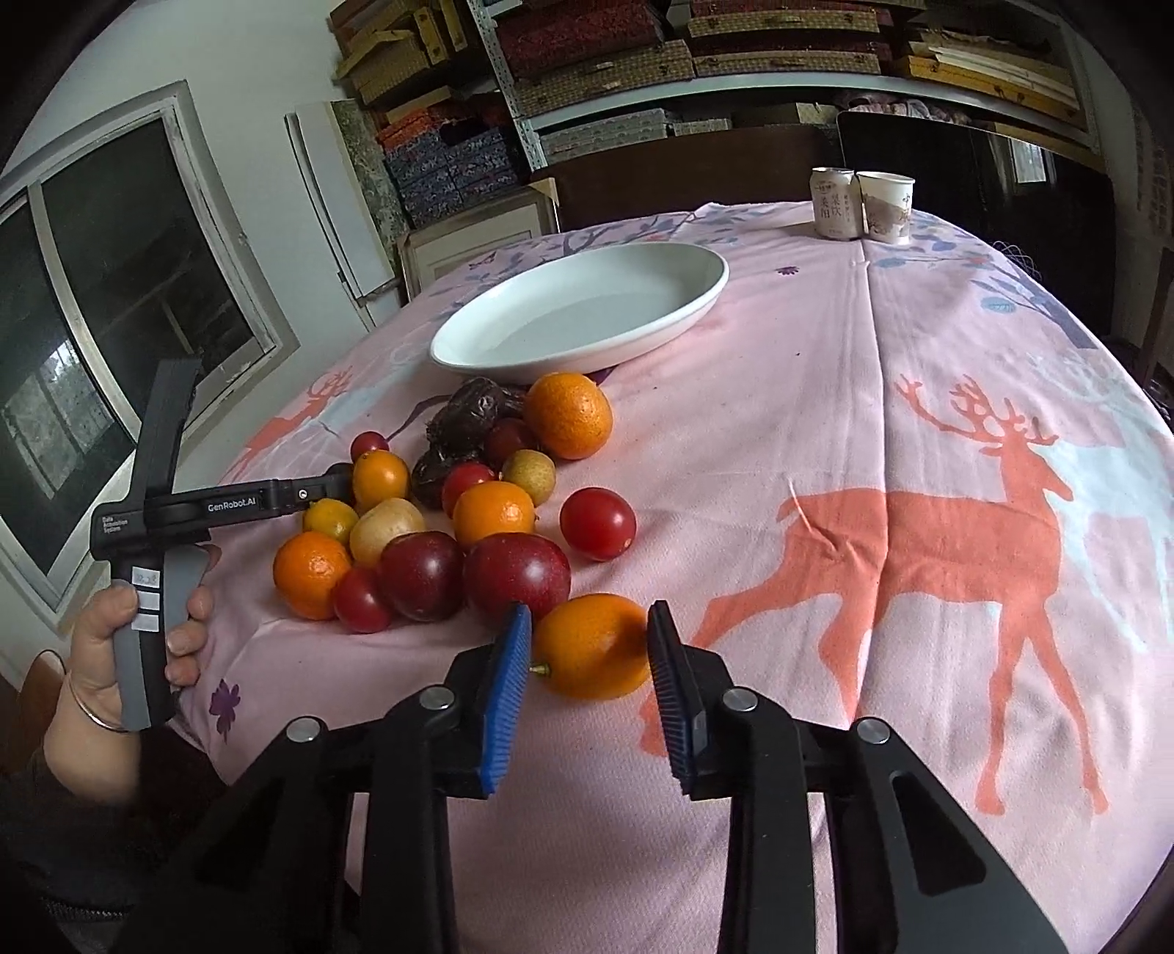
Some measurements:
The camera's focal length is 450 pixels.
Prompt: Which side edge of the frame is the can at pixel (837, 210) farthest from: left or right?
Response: left

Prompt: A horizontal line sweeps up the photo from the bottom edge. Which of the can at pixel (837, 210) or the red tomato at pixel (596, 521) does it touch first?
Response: the red tomato

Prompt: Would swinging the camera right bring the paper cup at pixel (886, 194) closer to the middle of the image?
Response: yes

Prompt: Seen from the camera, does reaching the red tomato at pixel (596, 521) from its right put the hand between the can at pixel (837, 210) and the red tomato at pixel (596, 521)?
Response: yes

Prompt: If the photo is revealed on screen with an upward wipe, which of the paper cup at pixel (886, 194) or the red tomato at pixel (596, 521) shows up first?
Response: the red tomato

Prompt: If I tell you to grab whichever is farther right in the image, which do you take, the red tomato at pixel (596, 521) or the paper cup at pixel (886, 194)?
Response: the paper cup

